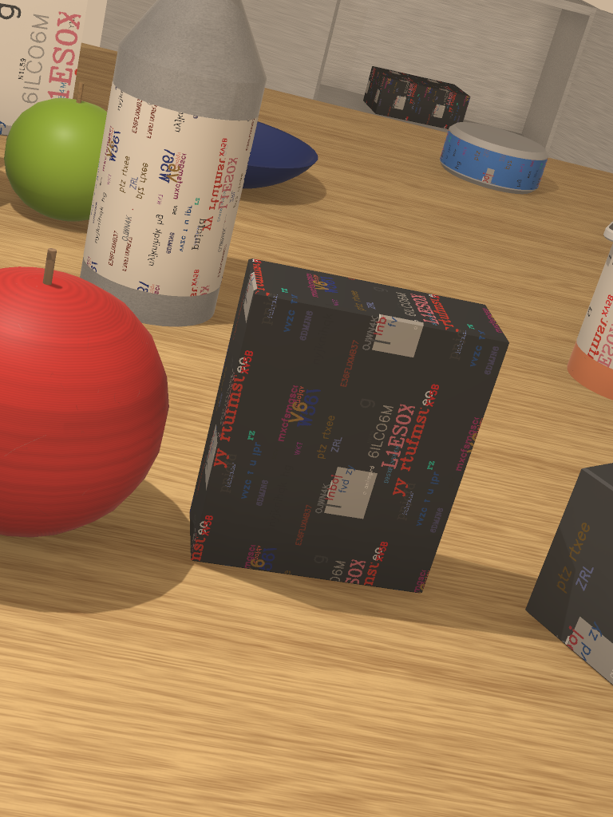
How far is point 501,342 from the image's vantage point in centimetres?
33.1

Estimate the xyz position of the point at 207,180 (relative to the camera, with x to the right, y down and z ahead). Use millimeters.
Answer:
(-42, -97, 487)

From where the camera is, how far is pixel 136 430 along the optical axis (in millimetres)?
322

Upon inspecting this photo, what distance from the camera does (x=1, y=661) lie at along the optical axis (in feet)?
0.967

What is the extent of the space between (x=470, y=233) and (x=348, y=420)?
1.557ft

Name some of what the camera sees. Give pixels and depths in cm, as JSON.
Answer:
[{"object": "box", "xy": [342, 427], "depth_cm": 33.8}]

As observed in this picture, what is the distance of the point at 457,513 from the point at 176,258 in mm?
171

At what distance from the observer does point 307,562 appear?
359mm

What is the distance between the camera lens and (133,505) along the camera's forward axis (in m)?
0.376

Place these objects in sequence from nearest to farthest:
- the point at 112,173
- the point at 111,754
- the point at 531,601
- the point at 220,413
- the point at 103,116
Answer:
the point at 111,754
the point at 220,413
the point at 531,601
the point at 112,173
the point at 103,116

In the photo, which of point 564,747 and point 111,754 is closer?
point 111,754

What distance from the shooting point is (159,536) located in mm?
363

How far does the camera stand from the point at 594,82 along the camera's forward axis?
1814mm

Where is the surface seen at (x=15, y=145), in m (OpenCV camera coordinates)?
(-0.146, -0.132, 0.576)

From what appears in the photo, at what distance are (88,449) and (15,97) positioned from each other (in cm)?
46.7

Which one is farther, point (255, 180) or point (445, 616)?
point (255, 180)

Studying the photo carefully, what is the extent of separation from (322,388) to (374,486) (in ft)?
0.124

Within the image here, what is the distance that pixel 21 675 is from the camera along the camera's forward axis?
0.292m
